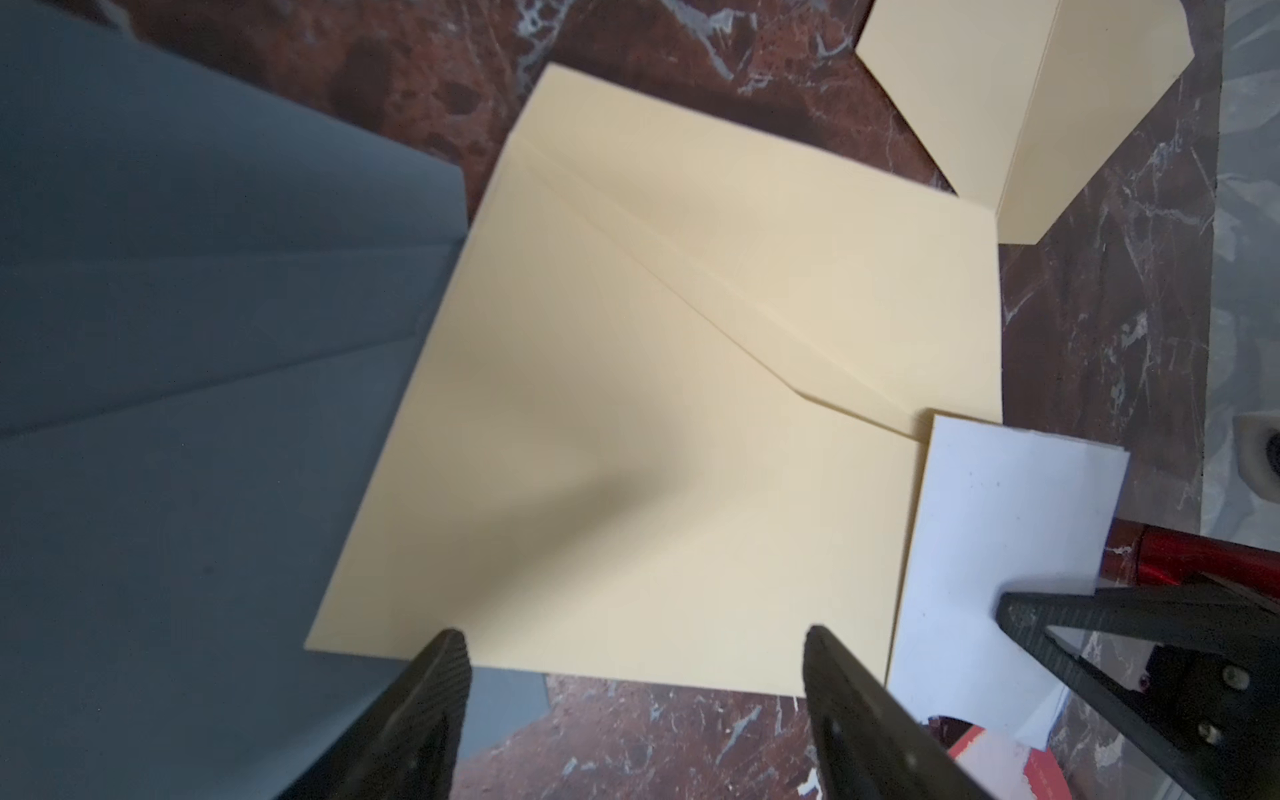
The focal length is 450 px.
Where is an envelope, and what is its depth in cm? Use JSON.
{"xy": [642, 493], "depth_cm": 12.2}
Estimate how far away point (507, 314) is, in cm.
10.5
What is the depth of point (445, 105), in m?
0.098
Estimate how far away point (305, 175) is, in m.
0.087
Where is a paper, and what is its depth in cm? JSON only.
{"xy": [1020, 493], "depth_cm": 18.6}
